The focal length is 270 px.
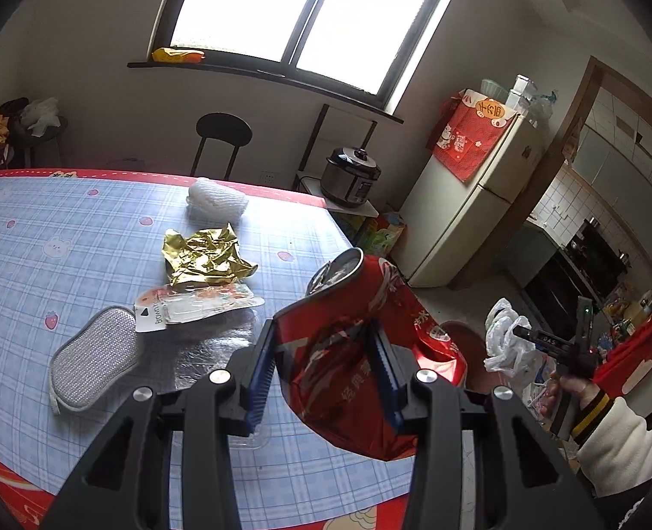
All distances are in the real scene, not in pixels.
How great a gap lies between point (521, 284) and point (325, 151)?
2774mm

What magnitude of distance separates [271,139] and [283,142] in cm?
7.2

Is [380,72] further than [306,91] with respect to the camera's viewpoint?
Yes

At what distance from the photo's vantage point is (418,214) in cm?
168.4

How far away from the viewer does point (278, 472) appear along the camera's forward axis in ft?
0.712

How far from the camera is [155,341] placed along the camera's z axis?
0.874 ft

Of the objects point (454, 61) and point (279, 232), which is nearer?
point (279, 232)

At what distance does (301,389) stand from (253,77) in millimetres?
1341

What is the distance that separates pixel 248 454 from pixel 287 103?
140.2 cm

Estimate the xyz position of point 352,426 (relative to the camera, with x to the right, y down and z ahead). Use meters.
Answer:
(0.011, 0.065, 0.091)

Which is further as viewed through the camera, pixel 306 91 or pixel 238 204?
pixel 306 91

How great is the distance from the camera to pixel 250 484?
196 mm

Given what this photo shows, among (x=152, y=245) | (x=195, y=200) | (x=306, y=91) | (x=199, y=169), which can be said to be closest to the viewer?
(x=152, y=245)

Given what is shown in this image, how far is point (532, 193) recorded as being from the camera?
1422 millimetres

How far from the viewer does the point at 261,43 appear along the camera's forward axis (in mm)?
973

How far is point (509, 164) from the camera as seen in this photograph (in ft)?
3.824

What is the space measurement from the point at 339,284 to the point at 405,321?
0.042 metres

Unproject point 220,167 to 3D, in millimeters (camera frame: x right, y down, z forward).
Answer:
(-573, -534, 1299)

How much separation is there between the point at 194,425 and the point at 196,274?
332mm

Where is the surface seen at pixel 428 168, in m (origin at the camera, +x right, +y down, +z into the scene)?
(0.682, -0.638, 1.592)

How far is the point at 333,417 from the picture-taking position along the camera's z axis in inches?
3.61

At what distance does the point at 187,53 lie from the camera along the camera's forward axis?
2.511 ft

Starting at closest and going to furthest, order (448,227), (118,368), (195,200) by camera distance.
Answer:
(118,368), (195,200), (448,227)
